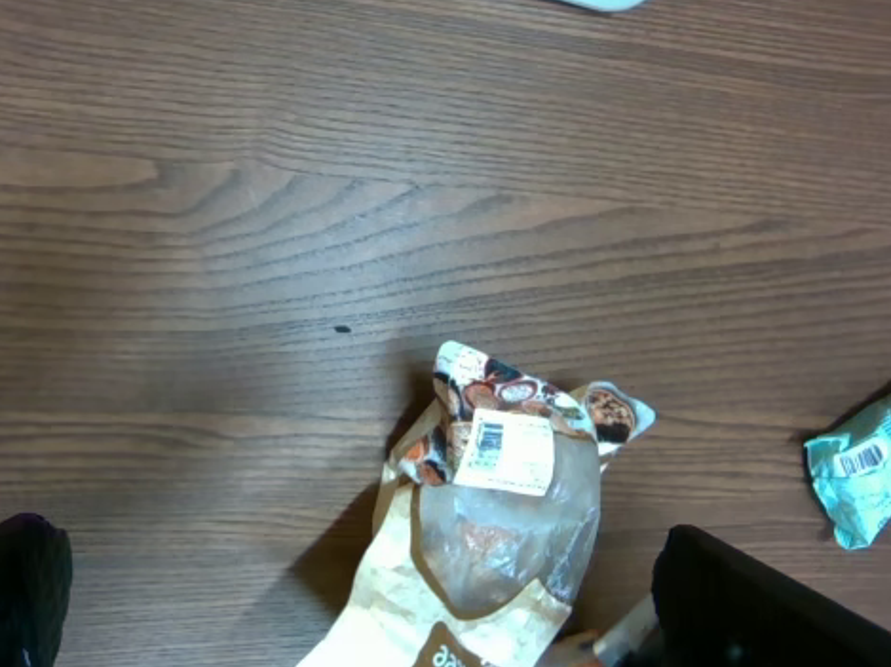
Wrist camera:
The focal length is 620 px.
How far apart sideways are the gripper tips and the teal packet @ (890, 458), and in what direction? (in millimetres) Roughly 328 millimetres right for the teal packet @ (890, 458).
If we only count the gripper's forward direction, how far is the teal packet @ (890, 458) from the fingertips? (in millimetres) The teal packet @ (890, 458) is 234 millimetres ahead.
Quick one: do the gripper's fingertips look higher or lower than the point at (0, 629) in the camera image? The gripper's fingertips are higher in the camera image.
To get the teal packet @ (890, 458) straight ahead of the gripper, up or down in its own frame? In gripper coordinates, the vertical direction toward the teal packet @ (890, 458) is down.
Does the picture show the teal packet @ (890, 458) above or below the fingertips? In the picture, the teal packet @ (890, 458) is above the fingertips.
